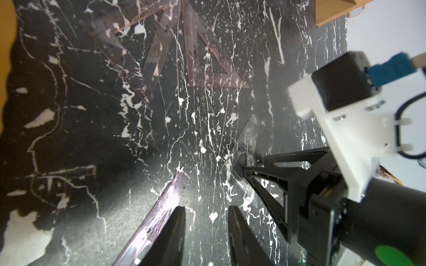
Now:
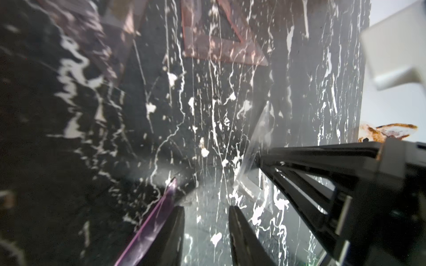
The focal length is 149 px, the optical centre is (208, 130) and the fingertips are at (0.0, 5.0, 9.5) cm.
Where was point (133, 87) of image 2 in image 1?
[158, 107]
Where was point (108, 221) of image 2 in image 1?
[142, 191]
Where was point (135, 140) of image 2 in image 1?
[158, 140]
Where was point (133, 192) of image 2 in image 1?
[156, 173]
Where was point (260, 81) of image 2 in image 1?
[244, 98]
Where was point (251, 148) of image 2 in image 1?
[239, 148]
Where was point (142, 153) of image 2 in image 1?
[162, 148]
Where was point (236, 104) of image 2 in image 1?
[225, 116]
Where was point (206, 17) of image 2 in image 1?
[202, 60]
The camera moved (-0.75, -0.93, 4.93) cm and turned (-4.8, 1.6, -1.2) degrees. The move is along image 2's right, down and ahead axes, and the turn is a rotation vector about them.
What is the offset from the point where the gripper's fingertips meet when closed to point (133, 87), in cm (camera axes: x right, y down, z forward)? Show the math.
In image 1: (158, 107)
Lens distortion: small
Without the rotation = (158, 107) rotated by (4.8, -1.6, 1.2) degrees = (153, 93)
Disparity in x = 153 - 133 = 20 px
Pixels from centre = 153 - 208 = -55 px
Depth = (focal length · move right - pixels from centre · move ahead) / disparity = (149 · (-0.75) - (-55) · 4.93) / 20 = (-111.75 - (-271.15)) / 20 = 159.4 / 20 = 8.0 cm
Right of the camera ≈ -4.0 cm
Down from the camera ≈ -2.1 cm
Offset = (right, down, depth) - fingertips = (-4.0, -2.1, 8.0) - (0.0, 5.0, 9.5) = (-4.0, -7.1, -1.5) cm
Between the fingers? no
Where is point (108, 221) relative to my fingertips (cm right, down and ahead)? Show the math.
In image 1: (142, 191)
Lens distortion: small
Without the rotation = (142, 191) rotated by (4.8, -1.6, 1.2) degrees = (138, 176)
Disparity in y = 176 - 221 = -45 px
Pixels from centre = 176 - 130 = 46 px
Depth = (focal length · move down - pixels from centre · move ahead) / disparity = (149 · (-0.93) - 46 · 4.93) / (-45) = (-138.57 - 226.78) / (-45) = -365.35 / (-45) = 8.1 cm
Right of the camera ≈ -5.4 cm
Down from the camera ≈ 4.7 cm
Offset = (right, down, depth) - fingertips = (-5.4, 4.7, 8.1) - (0.0, 5.0, 9.5) = (-5.4, -0.3, -1.4) cm
Between the fingers? no
